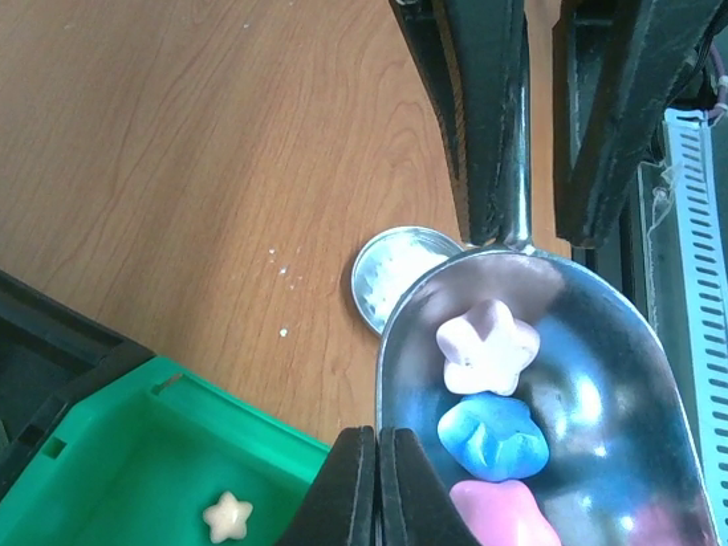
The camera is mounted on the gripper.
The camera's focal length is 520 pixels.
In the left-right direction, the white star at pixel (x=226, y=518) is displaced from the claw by eight centimetres left.
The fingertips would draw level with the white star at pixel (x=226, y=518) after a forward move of eleven centimetres.
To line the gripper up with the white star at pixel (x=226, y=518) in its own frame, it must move fourteen centimetres down.
